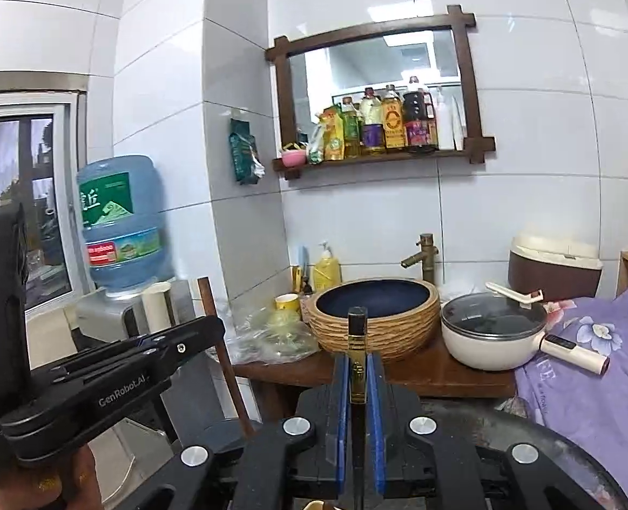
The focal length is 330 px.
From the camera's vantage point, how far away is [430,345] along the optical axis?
0.890 meters

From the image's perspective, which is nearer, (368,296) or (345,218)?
(368,296)

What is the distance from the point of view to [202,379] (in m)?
1.049

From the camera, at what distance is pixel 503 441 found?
18.46 inches

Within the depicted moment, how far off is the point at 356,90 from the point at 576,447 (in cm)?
122.8

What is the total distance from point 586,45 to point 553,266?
84.9 centimetres

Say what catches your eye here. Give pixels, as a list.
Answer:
- black chopstick (357, 353)

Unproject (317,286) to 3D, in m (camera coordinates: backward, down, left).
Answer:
(-1.209, 0.115, -0.011)

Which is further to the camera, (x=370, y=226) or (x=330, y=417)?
(x=370, y=226)

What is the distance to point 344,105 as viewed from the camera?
1033 mm

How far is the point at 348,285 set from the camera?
3.649 ft

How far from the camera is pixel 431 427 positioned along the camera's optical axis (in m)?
0.071

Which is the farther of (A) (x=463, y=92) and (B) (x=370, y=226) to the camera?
(B) (x=370, y=226)

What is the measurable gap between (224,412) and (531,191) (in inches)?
53.31

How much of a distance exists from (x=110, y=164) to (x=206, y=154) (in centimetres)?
29.0

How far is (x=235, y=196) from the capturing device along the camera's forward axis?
3.361 ft

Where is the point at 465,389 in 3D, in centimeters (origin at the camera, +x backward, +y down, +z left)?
(-67.0, 31.5, -34.7)

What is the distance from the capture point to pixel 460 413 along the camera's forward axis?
1.918 feet
